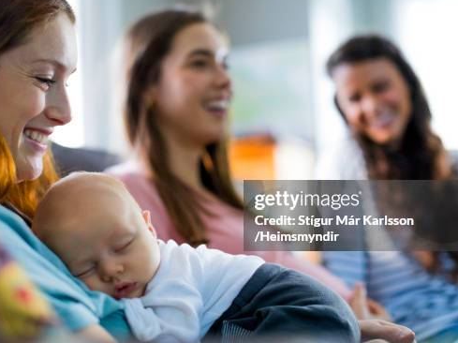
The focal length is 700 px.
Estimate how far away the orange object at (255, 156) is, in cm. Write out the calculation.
Edges: (228, 156), (274, 156)
Actual size ≈ 18.6 cm
Size in the image = 274 − 228 = 46 px
Depth = focal length × actual size / size in the image = 700 × 18.6 / 46 = 283.0 cm
